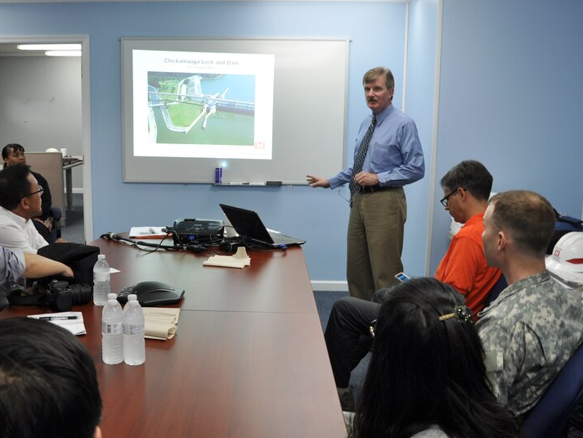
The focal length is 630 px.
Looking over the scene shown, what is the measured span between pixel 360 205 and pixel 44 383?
3731 mm

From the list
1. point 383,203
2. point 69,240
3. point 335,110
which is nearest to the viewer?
point 383,203

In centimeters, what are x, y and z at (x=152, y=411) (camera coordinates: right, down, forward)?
(-36, 50, 161)

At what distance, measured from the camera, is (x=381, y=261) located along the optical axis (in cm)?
430

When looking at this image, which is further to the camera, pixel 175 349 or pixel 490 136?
pixel 490 136

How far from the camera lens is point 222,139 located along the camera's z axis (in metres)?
5.57

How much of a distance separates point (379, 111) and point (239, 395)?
9.76 ft

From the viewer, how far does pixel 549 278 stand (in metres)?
1.97

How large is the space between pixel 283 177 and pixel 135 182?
1341 mm

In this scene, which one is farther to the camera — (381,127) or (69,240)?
(69,240)

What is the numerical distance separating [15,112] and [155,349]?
33.2ft

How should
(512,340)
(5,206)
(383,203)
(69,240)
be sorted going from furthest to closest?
(69,240) > (383,203) > (5,206) > (512,340)

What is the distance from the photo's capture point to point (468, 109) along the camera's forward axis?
457 cm

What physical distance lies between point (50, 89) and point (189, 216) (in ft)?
21.5

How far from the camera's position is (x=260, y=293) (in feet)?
9.15

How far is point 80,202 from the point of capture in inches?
422

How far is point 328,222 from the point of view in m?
5.69

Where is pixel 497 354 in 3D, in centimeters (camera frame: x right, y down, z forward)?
(57, 38, 180)

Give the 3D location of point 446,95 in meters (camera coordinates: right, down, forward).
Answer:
(1.09, -0.87, 4.55)

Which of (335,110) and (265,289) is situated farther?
(335,110)

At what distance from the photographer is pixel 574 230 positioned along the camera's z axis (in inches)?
158

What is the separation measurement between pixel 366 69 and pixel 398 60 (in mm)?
280

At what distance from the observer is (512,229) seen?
2141mm
